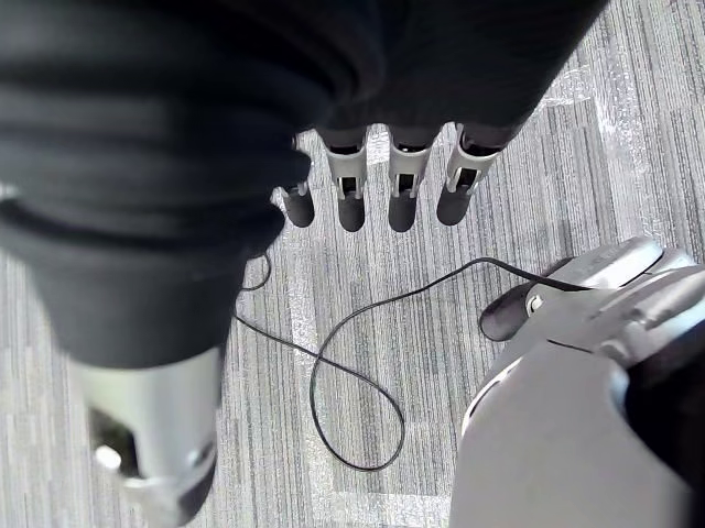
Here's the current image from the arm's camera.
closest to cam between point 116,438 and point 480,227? point 116,438
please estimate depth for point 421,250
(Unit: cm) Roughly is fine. 63 centimeters
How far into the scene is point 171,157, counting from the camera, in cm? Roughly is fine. 5 centimeters
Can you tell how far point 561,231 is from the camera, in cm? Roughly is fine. 57 centimeters
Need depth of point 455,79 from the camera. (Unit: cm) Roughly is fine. 8 centimeters
